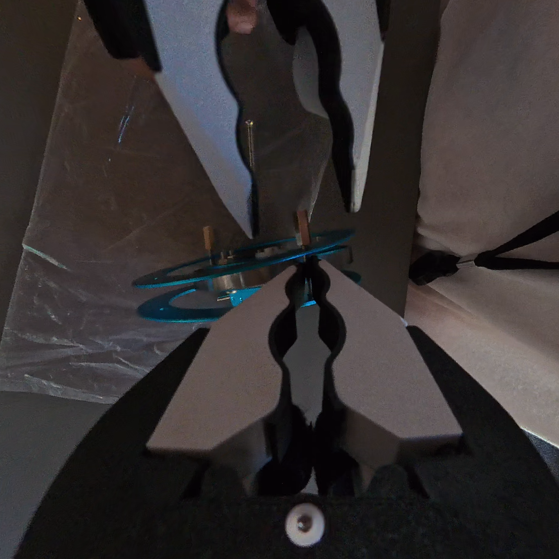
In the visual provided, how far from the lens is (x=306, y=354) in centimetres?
26.0

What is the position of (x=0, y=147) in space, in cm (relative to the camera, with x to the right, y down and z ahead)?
(-17.1, -8.1, 23.0)

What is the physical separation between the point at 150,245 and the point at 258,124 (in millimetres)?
113

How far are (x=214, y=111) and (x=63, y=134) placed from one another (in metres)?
0.165

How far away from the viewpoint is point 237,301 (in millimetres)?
150

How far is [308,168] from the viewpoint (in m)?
0.245

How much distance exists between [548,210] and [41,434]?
0.362 metres

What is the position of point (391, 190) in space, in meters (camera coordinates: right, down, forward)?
(0.089, -0.069, 0.252)

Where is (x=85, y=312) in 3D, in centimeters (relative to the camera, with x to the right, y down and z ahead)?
(-13.1, 2.3, 24.3)

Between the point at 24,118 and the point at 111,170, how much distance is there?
0.183 ft

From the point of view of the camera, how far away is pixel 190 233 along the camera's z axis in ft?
0.798

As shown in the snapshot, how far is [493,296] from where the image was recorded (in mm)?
217

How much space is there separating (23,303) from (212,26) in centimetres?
22.0

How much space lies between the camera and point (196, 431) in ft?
0.223

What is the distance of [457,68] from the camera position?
0.217m

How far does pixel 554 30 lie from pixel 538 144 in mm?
52

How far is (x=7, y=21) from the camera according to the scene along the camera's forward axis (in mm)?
223

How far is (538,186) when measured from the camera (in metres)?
0.175
